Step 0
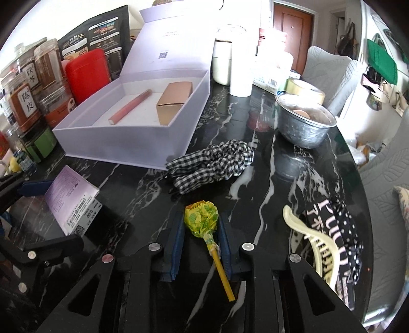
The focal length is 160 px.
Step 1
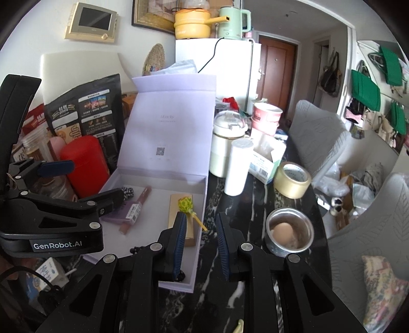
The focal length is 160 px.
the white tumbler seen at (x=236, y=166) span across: 4.6 cm.
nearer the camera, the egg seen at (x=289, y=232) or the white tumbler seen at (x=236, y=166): The egg.
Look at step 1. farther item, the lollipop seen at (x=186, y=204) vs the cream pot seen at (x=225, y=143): The cream pot.
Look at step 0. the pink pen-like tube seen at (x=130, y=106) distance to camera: 26.5 cm.
